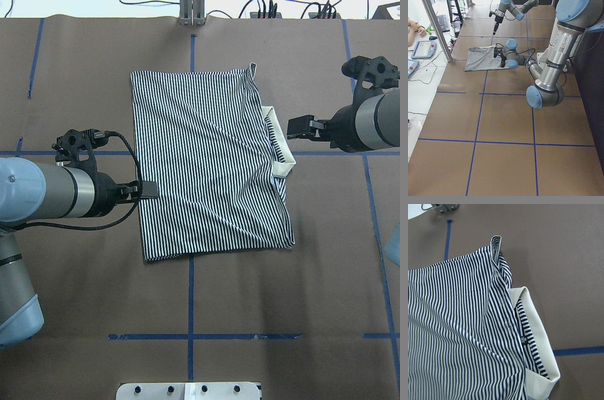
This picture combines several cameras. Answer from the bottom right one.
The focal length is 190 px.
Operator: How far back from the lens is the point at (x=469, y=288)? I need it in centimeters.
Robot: 38.6 cm
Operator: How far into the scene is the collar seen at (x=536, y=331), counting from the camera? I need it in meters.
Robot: 0.308 m
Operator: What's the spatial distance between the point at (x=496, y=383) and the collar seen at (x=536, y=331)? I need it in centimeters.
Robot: 10.4 cm
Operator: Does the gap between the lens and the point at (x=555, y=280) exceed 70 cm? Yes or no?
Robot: no
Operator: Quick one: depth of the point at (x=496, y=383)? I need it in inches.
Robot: 11.8 in
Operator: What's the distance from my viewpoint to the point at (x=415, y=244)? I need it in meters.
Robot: 0.509 m
